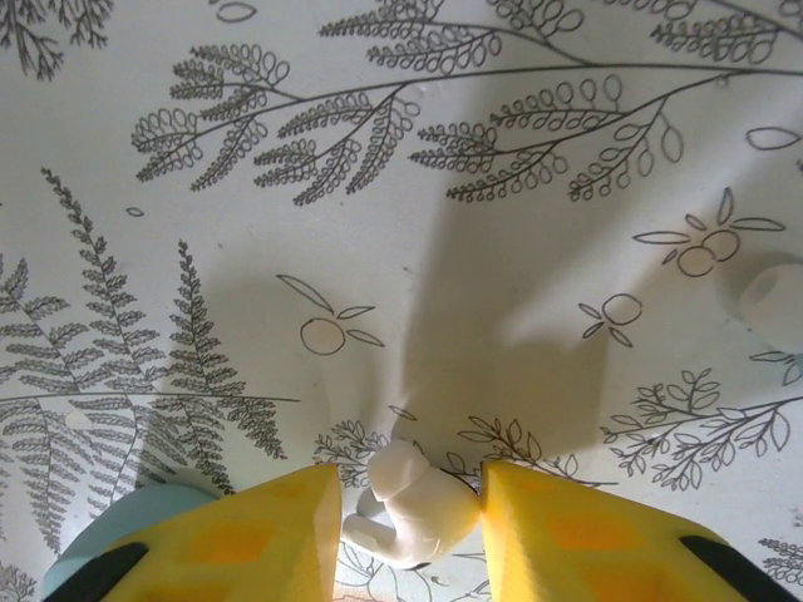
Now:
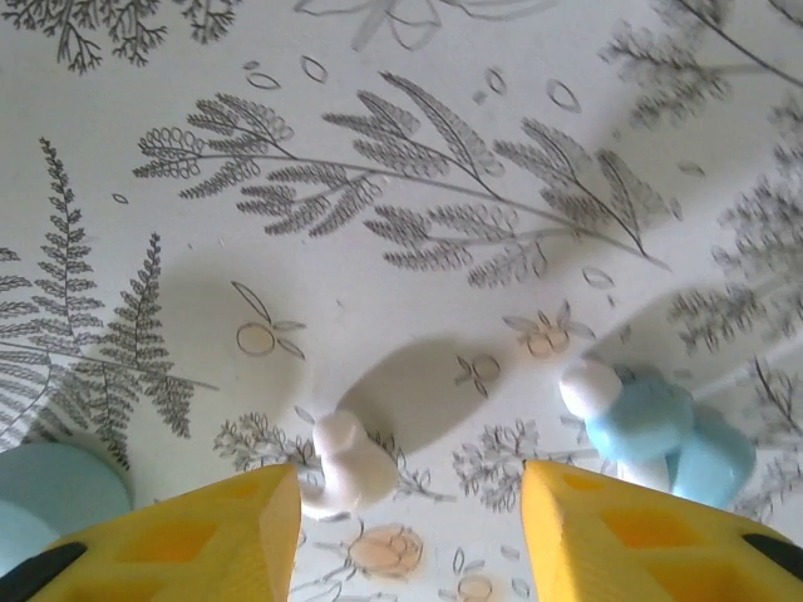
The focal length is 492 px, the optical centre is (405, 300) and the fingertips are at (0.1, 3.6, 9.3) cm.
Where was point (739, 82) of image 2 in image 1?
out of view
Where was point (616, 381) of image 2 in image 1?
out of view
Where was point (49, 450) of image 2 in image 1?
[160, 491]
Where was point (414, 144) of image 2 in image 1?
[446, 26]
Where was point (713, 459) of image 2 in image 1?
out of view
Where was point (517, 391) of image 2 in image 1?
[675, 331]
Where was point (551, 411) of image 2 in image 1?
[733, 350]
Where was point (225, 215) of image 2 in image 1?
[245, 197]
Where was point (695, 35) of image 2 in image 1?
out of view
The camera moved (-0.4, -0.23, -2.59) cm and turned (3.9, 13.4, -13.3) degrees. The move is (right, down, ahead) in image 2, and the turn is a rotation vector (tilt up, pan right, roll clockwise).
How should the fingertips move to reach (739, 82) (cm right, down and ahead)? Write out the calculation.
Same point in image 1: out of view, so can't triangulate
Depth ≈ 9.1 cm
Right of the camera ≈ 6.3 cm
Down from the camera ≈ -4.1 cm
From the fingertips = (right, down, depth) - fingertips = (6.3, -4.1, 9.1) - (0.1, 3.6, 9.3) = (6.2, -7.7, -0.2) cm
Would closing now pinch that exact spot? no
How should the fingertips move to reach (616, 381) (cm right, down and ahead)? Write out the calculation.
Same point in image 1: out of view, so can't triangulate
Depth ≈ 10.1 cm
Right of the camera = (x - centre x) * depth / focal length = (616 - 405) * 10.1 / 492 = 4.3 cm
Down from the camera = (y - centre y) * depth / focal length = (381 - 300) * 10.1 / 492 = 1.7 cm
From the fingertips = (right, down, depth) - fingertips = (4.3, 1.7, 10.1) - (0.1, 3.6, 9.3) = (4.2, -1.9, 0.8) cm
Would closing now pinch that exact spot? maybe
